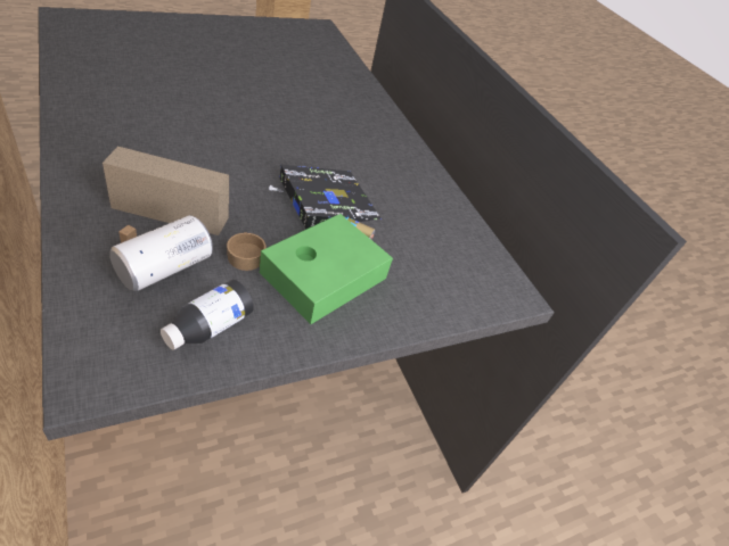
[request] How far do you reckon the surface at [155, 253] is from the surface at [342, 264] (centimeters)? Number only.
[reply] 25.5
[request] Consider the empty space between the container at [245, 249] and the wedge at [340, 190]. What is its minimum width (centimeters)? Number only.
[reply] 9.1
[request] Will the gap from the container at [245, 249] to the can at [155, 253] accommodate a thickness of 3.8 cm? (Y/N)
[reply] N.
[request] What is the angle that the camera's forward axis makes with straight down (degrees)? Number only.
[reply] 45
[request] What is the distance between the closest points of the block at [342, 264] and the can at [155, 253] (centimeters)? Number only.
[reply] 7.0
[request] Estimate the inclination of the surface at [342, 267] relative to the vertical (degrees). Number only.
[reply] 90
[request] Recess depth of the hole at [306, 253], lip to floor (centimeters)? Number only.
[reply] 1.8
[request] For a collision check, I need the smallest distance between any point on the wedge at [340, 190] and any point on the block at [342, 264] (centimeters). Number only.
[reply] 2.1
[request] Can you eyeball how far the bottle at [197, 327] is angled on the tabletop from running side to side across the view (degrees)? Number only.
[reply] 47
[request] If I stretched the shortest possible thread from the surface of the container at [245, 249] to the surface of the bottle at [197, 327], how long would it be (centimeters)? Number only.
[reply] 5.6
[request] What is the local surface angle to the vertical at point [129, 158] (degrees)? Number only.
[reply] 90
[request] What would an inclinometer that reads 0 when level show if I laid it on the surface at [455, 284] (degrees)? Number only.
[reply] 0
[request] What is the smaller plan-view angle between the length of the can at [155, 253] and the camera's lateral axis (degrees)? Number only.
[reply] 46
